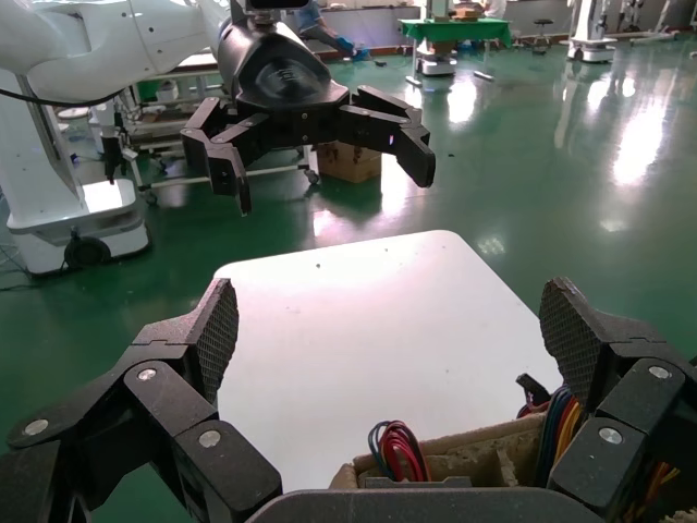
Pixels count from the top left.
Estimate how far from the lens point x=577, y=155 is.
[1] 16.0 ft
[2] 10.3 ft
[2] 10.3 ft

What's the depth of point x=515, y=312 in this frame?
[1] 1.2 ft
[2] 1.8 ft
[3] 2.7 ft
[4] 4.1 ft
[3] 2.7 ft

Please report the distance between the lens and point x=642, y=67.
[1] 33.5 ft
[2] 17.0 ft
[2] 17.0 ft

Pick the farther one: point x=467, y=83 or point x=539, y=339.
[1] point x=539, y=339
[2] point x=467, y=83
[2] point x=467, y=83

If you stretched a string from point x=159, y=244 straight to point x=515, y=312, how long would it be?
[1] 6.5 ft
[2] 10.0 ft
[1] 6.5 ft

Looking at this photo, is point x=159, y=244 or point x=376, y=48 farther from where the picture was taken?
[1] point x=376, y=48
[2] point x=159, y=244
[1] point x=376, y=48

